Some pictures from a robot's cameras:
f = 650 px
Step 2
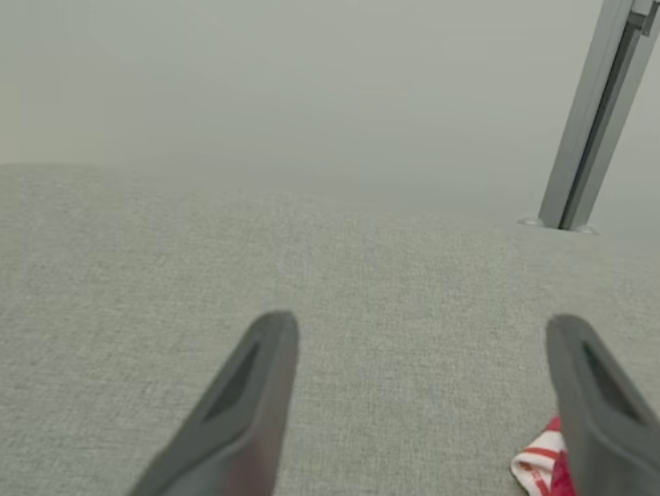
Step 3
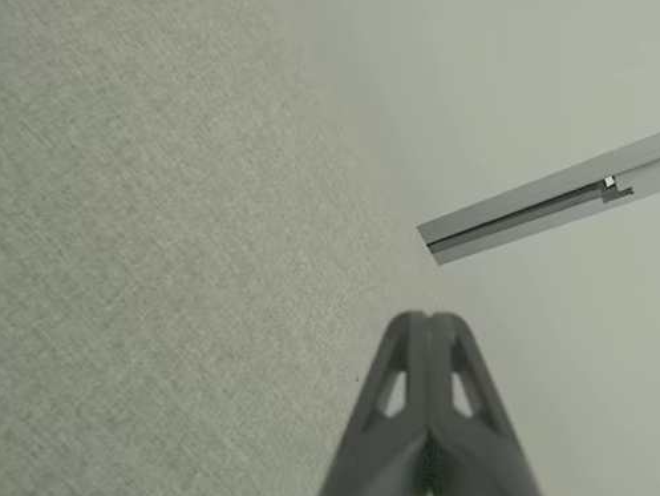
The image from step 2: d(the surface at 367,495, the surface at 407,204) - 57.1 centimetres
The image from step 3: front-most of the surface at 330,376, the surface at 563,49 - The surface at 330,376
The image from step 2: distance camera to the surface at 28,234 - 39.3 centimetres
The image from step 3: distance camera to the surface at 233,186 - 28.6 centimetres
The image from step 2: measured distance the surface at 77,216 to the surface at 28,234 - 3.1 centimetres
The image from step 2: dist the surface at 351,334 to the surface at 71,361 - 12.2 centimetres
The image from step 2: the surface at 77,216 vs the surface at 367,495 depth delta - 18.0 centimetres
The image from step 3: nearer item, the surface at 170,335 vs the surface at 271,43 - The surface at 170,335
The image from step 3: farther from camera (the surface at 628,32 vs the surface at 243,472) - The surface at 628,32
